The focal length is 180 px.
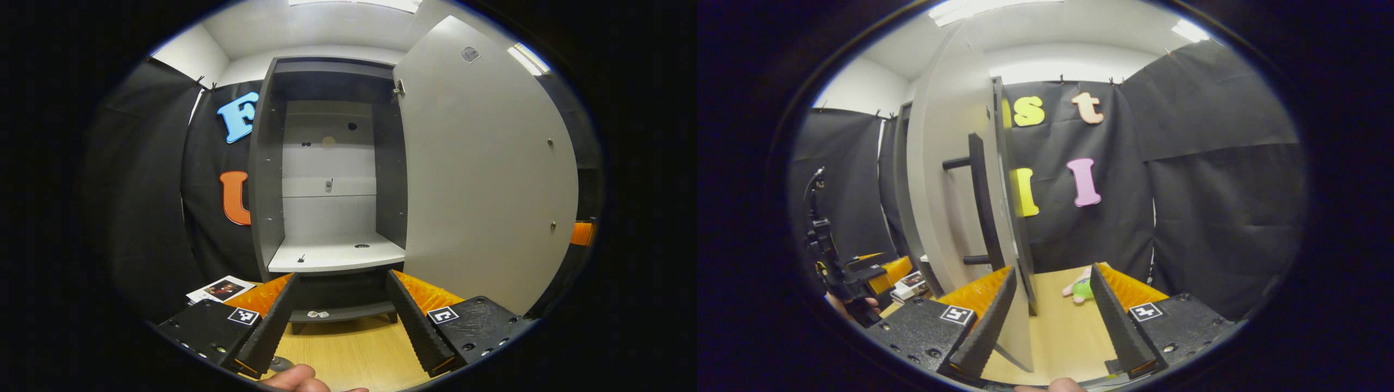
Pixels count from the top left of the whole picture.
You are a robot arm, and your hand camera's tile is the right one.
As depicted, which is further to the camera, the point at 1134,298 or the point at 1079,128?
the point at 1079,128

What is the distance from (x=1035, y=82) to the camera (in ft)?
2.53

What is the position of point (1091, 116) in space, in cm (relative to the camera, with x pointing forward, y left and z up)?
(77.7, -22.4, 48.1)

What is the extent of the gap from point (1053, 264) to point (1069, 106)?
0.90m

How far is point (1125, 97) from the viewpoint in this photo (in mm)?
765

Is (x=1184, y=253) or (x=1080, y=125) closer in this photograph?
(x=1184, y=253)

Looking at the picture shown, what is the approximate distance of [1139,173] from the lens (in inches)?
30.71

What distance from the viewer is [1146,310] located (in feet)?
0.20

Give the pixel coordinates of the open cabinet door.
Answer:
[943,162]

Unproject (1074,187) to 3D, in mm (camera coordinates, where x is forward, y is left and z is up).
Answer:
(786, -121, 65)

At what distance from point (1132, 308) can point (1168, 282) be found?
91.9cm

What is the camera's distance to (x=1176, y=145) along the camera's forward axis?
0.56 m

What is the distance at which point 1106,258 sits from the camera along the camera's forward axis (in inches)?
31.26

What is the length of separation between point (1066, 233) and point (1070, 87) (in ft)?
2.91

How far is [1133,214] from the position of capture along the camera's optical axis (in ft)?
2.58

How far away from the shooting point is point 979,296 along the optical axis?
91 millimetres

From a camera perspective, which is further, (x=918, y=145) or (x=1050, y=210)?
(x=1050, y=210)

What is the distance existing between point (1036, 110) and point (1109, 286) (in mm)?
898

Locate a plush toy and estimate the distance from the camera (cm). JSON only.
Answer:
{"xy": [1081, 288], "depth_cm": 45.9}
